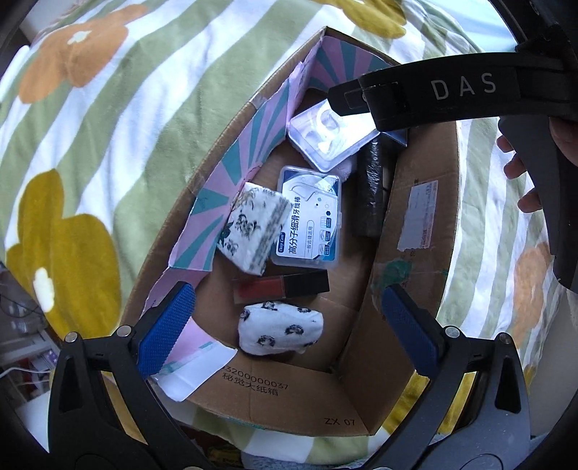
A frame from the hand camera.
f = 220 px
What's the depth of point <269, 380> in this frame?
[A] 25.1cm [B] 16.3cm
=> B
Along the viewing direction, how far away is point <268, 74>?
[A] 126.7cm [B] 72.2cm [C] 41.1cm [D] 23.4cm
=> D
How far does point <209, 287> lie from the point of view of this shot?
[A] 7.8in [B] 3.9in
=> A
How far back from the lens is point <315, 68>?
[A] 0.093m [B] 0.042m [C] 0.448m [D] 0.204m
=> D
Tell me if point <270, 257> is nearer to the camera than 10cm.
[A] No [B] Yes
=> A
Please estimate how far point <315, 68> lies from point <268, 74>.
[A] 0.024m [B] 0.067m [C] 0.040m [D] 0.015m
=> B
